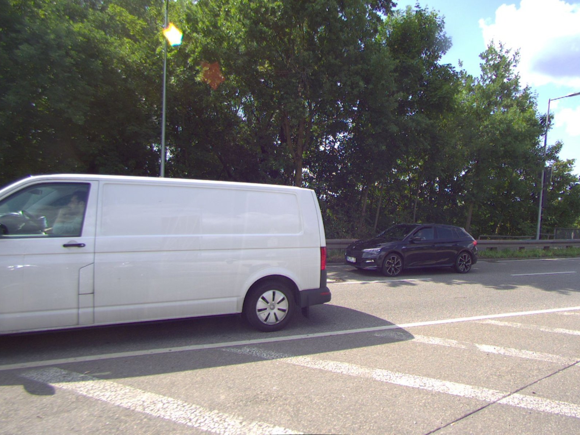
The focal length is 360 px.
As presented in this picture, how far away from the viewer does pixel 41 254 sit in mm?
3850

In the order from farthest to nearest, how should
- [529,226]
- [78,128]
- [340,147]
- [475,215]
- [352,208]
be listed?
[475,215], [529,226], [340,147], [352,208], [78,128]

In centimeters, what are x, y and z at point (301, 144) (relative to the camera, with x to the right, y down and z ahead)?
(52, -317, 1627)

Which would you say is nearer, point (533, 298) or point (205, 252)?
point (205, 252)

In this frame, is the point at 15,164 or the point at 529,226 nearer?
the point at 15,164

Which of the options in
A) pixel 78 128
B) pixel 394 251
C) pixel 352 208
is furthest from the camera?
pixel 352 208

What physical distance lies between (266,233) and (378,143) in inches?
388

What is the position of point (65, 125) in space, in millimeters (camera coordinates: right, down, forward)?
(-8613, -3397, 14351)

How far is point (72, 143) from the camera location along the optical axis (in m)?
14.9

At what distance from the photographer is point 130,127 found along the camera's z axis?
13.0 meters

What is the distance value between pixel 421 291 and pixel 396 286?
0.80m

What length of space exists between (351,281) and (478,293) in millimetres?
2714

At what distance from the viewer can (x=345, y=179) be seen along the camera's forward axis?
1665 centimetres

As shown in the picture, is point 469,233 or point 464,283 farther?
point 469,233

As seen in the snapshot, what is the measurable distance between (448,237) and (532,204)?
17.0 meters

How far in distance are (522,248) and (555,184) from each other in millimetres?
11777

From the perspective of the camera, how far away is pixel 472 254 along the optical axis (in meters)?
10.7

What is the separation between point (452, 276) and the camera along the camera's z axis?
30.6 ft

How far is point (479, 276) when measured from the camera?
9473 mm

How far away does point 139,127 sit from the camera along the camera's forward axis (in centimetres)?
1395

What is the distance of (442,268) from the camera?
427 inches

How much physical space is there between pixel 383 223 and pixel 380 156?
5.34 meters

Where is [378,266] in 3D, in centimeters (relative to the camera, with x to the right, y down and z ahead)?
(280, 149, 1114)
